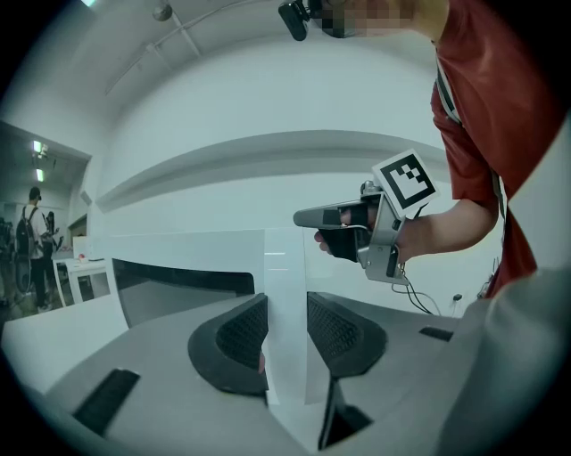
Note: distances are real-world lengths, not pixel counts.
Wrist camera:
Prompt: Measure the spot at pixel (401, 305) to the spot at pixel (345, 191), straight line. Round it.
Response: About 82 cm

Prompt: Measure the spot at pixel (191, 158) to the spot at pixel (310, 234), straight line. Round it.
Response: About 84 cm

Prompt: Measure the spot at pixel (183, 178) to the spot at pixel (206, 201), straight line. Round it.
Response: About 29 cm

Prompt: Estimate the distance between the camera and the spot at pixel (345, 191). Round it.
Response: About 70 cm

